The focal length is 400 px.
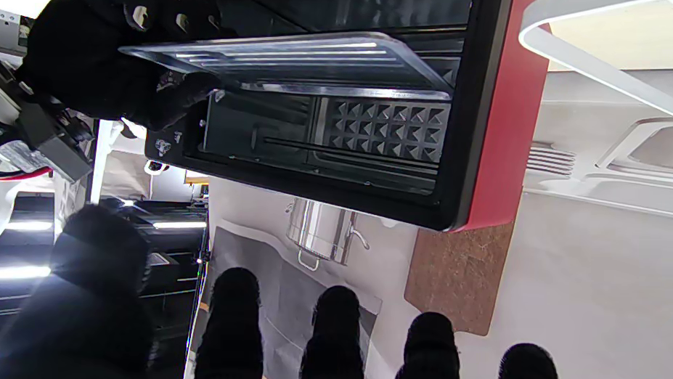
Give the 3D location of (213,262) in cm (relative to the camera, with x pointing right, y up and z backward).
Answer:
(-32.9, -19.7, -106.3)

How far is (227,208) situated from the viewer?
103.2 cm

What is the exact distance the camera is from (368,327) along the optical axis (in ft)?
2.279

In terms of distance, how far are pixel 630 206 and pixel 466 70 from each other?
377 millimetres

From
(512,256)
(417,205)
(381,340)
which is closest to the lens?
(417,205)

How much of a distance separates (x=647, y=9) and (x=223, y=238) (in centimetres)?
94.6

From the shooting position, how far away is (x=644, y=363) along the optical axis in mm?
444

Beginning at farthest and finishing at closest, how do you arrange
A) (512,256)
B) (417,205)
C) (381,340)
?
1. (381,340)
2. (512,256)
3. (417,205)

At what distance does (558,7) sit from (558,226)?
0.445 metres

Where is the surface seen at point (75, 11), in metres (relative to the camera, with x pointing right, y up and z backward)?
(-0.181, 0.123, -0.279)

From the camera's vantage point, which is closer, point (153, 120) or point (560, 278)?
point (153, 120)

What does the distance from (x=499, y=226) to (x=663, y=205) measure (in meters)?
0.185

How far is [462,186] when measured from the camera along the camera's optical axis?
22.1 cm

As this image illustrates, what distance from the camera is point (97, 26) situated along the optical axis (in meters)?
0.282

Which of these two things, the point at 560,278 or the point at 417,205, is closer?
the point at 417,205

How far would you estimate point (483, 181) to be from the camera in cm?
25.3

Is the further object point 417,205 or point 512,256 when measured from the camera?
point 512,256

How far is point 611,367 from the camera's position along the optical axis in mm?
463

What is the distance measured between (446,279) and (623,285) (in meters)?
0.225

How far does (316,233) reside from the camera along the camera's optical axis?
0.797 metres

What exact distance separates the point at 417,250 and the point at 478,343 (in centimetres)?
16.4

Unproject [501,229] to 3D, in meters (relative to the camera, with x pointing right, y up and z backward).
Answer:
(0.234, -0.057, -0.557)

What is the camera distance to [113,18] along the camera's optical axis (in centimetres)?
28.1
